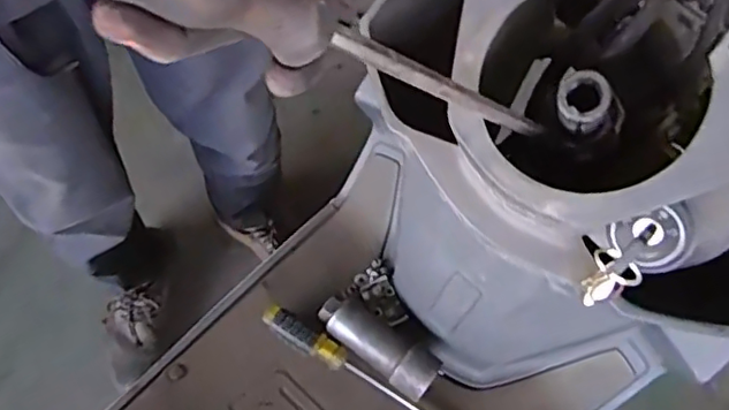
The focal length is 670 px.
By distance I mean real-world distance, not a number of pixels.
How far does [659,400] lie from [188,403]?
79.1 cm

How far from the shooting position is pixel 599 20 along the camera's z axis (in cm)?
42.4

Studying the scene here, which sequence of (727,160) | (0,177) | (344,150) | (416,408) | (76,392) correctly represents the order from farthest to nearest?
(344,150) → (76,392) → (416,408) → (0,177) → (727,160)

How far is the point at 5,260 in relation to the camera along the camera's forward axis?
117.1 cm

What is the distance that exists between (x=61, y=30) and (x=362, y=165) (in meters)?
0.407

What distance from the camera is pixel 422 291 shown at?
2.400ft

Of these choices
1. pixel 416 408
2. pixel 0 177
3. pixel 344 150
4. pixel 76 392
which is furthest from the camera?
pixel 344 150

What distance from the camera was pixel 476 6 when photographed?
0.330 m

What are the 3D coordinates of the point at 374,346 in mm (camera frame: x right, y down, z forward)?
(11, 156, 726)

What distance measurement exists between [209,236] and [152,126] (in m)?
0.216

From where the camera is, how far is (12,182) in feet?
2.021

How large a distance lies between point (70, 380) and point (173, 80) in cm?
69.2

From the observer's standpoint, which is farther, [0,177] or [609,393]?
[609,393]

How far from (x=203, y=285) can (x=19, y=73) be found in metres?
0.662

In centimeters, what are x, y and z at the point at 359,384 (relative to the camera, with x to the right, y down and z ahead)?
(-0.6, 20.4, 74.8)

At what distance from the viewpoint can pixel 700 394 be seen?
1.088m

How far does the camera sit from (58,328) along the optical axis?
1139 millimetres

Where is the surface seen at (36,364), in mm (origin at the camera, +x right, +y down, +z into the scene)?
(-555, 271, 1113)

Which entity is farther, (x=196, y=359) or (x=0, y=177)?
(x=196, y=359)

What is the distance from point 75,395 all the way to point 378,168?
26.31 inches

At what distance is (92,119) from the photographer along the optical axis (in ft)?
2.040

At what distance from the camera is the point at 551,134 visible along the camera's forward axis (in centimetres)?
36.6

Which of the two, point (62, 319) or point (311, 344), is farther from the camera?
point (62, 319)
